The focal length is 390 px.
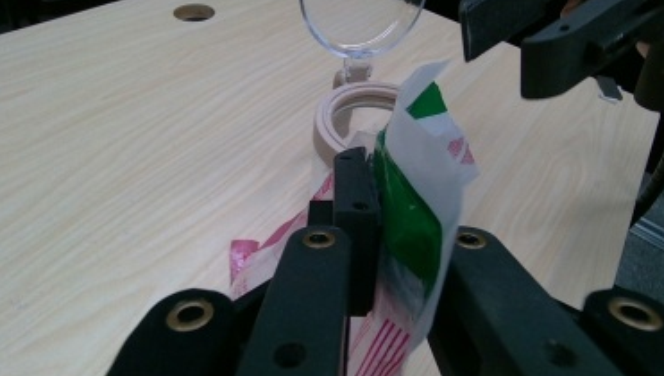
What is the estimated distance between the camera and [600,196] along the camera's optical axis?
32.9 cm

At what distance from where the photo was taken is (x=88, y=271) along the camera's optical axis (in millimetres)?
249

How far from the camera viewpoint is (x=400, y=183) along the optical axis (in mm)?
78

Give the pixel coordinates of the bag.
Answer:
(421, 154)

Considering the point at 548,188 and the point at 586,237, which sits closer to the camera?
the point at 586,237

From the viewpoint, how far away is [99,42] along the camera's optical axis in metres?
0.42

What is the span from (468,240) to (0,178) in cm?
34.5

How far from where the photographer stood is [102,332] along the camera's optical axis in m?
0.23

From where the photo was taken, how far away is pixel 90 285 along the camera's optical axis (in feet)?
0.80

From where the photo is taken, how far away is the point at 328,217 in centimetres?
9.5

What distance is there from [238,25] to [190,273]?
13.18 inches

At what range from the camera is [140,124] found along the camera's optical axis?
34.2cm

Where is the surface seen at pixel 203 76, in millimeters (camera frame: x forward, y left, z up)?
(397, 130, 114)

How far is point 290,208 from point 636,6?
0.23 m

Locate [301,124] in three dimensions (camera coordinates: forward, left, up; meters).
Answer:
(0.359, 0.028, 0.059)

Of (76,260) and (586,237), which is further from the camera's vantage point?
(586,237)

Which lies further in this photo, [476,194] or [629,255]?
[629,255]

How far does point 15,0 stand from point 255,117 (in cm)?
102.4

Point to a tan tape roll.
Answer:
[353,119]
